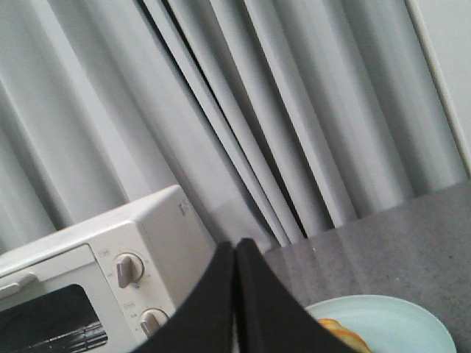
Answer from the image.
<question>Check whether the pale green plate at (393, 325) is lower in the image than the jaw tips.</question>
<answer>Yes</answer>
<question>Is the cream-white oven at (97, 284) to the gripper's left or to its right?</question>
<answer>Left</answer>
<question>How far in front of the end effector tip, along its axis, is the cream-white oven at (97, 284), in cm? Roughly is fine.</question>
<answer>26 centimeters</answer>
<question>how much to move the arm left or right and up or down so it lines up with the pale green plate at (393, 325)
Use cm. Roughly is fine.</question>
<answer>16 centimeters right, then 20 centimeters down</answer>
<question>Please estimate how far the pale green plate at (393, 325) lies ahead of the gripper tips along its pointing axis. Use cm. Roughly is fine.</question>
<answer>19 centimeters</answer>
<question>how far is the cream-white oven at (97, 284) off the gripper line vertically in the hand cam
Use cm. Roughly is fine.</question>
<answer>21 centimeters down</answer>
